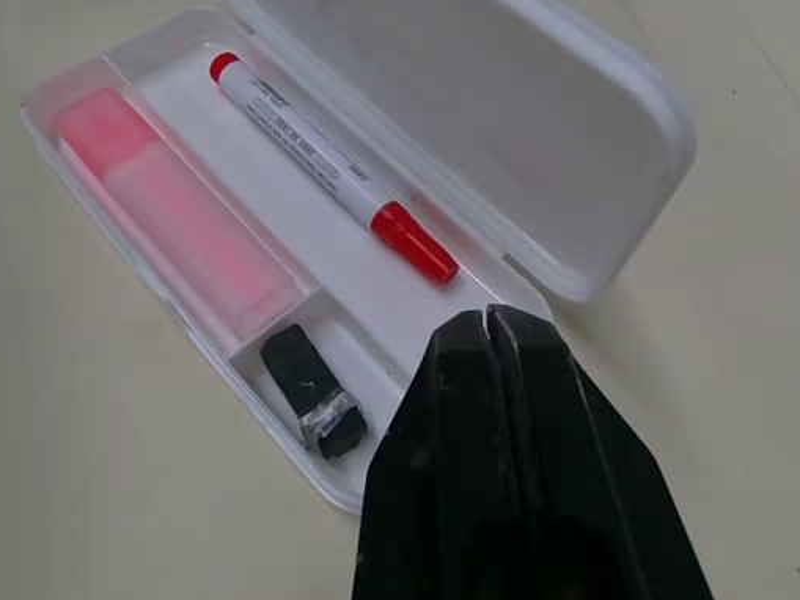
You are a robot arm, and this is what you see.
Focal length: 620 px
The small dark stick @ (332, 421) and the red marker @ (349, 184) sit about 0.084 m from each other.
The estimated length of the small dark stick is 0.040 m.
The true width of the pink highlighter is 0.030 m.
Width-wise, the red marker @ (349, 184) comes in at 0.014 m.
The true width of the small dark stick is 0.015 m.
Between the red marker @ (349, 184) and the small dark stick, the one lying at greater depth is the red marker.
